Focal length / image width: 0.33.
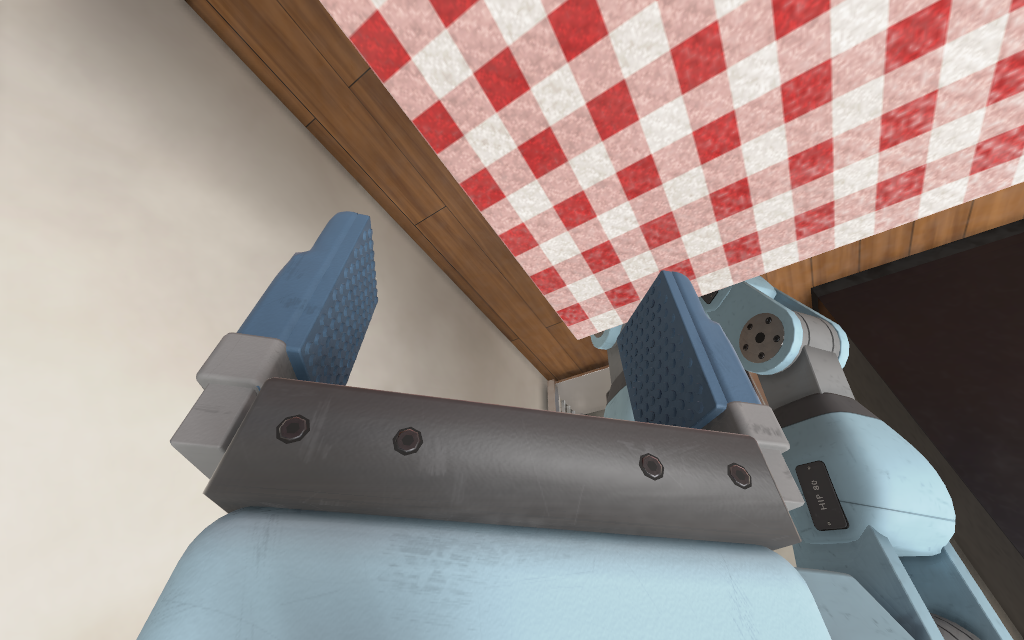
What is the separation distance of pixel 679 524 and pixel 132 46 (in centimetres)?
107.2

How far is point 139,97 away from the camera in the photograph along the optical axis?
64.3 centimetres

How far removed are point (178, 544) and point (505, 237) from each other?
602 mm

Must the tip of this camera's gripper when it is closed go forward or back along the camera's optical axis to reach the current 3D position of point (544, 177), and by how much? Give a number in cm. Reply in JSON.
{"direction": "forward", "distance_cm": 12.9}

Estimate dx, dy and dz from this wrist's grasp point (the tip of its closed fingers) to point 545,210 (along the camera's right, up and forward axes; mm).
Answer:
(25, 71, 148)

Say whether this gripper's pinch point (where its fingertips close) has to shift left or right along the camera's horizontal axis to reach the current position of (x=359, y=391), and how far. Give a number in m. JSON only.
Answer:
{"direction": "left", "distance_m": 0.027}

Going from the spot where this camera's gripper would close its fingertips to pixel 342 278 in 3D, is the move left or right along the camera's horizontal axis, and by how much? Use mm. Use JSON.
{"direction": "left", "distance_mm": 44}

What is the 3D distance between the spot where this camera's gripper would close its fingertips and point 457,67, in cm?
16.2

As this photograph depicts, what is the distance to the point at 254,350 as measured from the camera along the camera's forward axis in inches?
2.80

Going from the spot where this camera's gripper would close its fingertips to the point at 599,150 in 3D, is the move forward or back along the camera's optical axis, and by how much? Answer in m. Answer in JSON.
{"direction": "forward", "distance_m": 0.115}

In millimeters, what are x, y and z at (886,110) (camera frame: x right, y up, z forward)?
(226, 126, 222)

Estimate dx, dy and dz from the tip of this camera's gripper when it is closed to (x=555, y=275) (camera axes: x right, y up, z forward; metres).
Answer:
(0.038, 0.027, 0.193)

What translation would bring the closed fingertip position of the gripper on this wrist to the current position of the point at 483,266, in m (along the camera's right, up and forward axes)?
(-0.099, 0.174, 1.147)

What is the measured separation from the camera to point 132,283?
0.544 m

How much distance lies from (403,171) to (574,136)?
92.7cm

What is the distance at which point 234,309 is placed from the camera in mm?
654

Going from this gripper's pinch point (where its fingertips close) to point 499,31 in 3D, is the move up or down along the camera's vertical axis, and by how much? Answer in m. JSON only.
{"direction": "up", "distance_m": 0.146}

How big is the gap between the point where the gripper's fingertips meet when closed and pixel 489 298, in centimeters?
126.1

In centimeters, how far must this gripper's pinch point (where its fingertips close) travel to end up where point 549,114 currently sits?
15.6

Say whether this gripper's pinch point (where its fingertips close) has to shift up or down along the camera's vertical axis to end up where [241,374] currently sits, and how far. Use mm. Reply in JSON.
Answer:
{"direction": "down", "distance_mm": 22}
